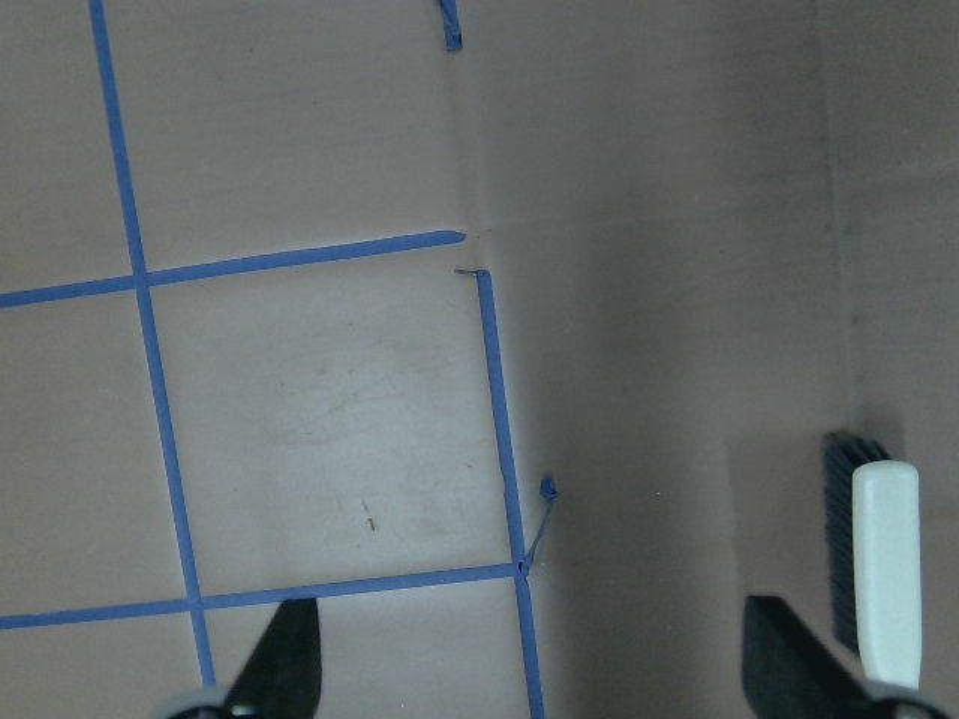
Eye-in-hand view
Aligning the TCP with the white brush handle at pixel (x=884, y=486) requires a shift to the right.
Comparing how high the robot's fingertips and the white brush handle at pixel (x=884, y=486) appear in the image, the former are lower.
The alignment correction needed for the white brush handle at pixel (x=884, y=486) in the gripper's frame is 0.230 metres right and 0.048 metres down.
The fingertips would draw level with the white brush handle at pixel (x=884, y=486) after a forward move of 0.261 metres.
